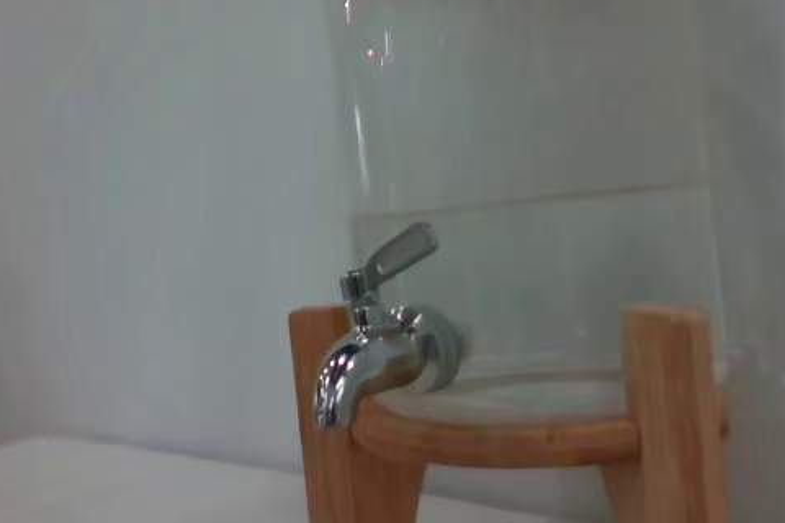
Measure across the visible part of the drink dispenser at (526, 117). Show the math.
Physical span: about 14.5 cm
Edge pixels: (342, 125), (701, 110)
Apparent span = sqrt((701 - 342)^2 + (125 - 110)^2) = 359 px
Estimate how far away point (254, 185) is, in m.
0.714
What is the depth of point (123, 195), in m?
0.823
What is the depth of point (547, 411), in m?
0.358
